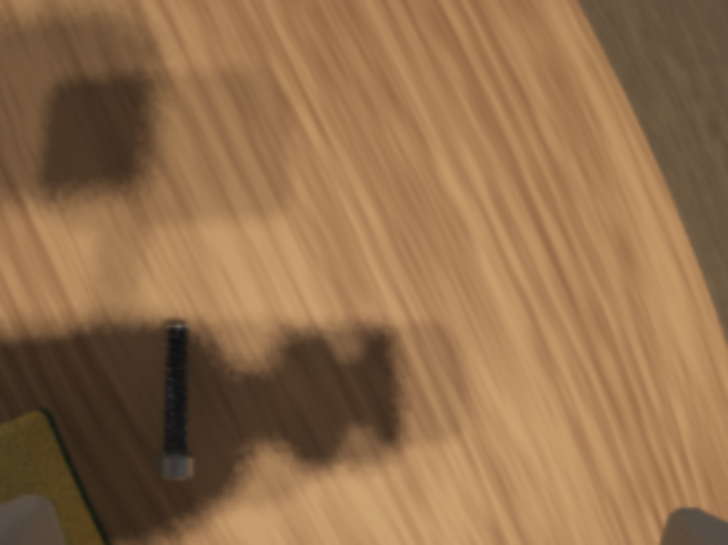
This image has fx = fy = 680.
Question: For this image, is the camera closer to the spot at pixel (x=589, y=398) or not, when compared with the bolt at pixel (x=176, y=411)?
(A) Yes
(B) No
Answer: (B)

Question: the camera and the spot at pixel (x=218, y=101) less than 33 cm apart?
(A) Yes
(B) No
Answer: (A)

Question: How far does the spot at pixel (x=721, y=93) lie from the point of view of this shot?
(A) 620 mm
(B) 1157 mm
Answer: (B)

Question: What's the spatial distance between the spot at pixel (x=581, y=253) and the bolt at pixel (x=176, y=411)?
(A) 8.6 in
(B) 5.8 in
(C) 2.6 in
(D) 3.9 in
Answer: (B)

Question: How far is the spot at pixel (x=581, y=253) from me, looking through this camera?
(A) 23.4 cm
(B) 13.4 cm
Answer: (A)

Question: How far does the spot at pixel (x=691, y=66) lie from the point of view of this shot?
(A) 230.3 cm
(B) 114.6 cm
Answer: (B)

